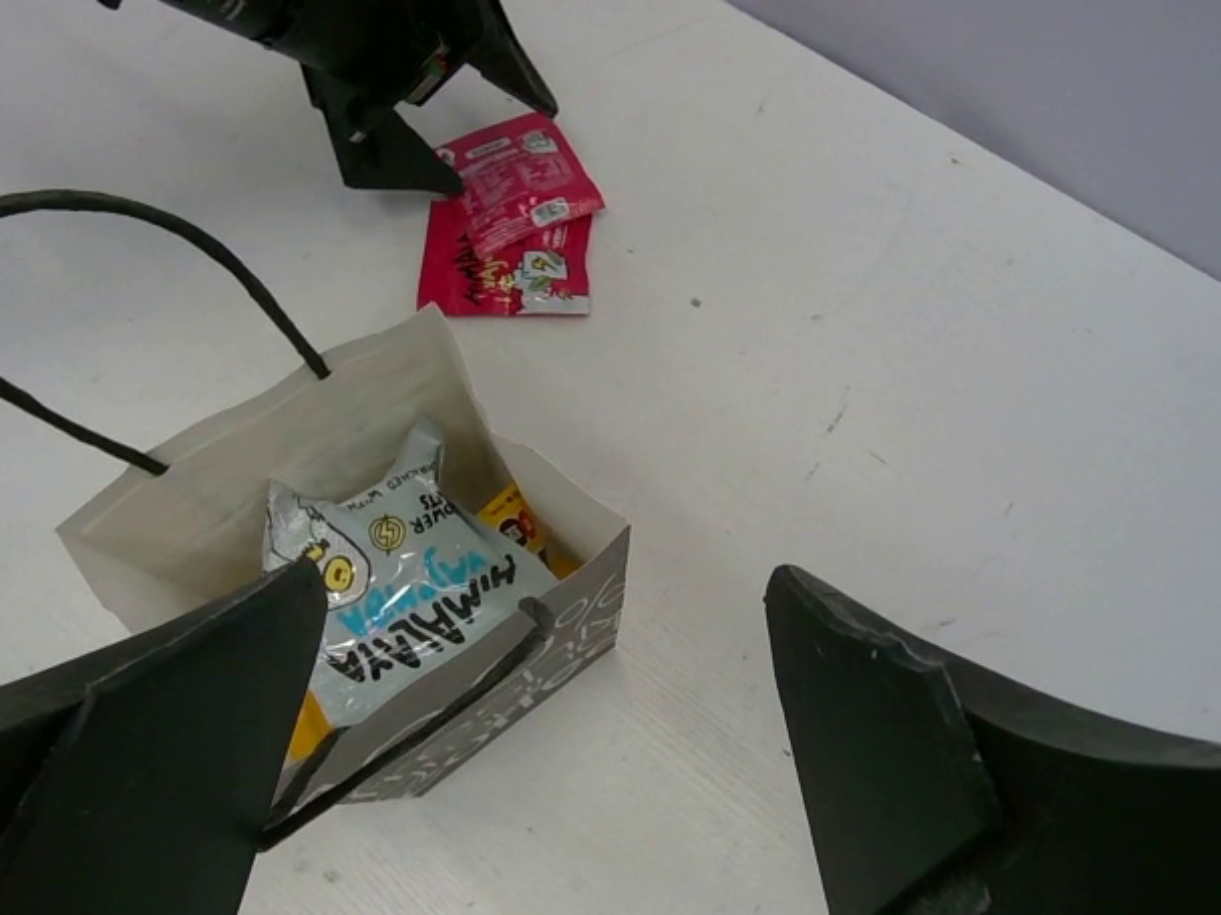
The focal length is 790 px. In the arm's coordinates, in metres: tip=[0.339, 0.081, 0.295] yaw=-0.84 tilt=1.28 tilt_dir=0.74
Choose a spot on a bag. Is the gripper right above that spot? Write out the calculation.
Bag: pixel (163, 541)
Going straight down, the gripper lands at: (577, 730)
Gap right in the picture ≈ -0.128 m
Gap up in the picture ≈ 0.038 m
Picture right, in the arm's axes = (cos(yaw), sin(yaw)) = (cos(-0.84), sin(-0.84)) = (0.667, -0.745)
Picture up, in the arm's axes = (-sin(yaw), cos(yaw)) = (0.745, 0.667)
Move = gap right · picture right + gap up · picture up = -0.128 · (0.667, -0.745) + 0.038 · (0.745, 0.667) = (-0.057, 0.121) m
Target = tip + move = (0.339, 0.081) + (-0.057, 0.121) = (0.282, 0.202) m
Length of the move = √((-0.057)² + 0.121²) = 0.134 m
Lined up (within 0.02 m)? 0.134 ≥ 0.02, so no
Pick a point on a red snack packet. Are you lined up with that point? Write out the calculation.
Red snack packet: pixel (526, 179)
Going straight down, the gripper lands at: (577, 730)
Gap right in the picture ≈ -0.035 m
Gap up in the picture ≈ 0.338 m
Picture right, in the arm's axes = (cos(yaw), sin(yaw)) = (cos(-0.84), sin(-0.84)) = (0.667, -0.745)
Picture up, in the arm's axes = (-sin(yaw), cos(yaw)) = (0.745, 0.667)
Move = gap right · picture right + gap up · picture up = -0.035 · (0.667, -0.745) + 0.338 · (0.745, 0.667) = (0.228, 0.252) m
Target = tip + move = (0.339, 0.081) + (0.228, 0.252) = (0.567, 0.333) m
Length of the move = √(0.228² + 0.252²) = 0.340 m
Lined up (within 0.02 m)? 0.340 ≥ 0.02, so no
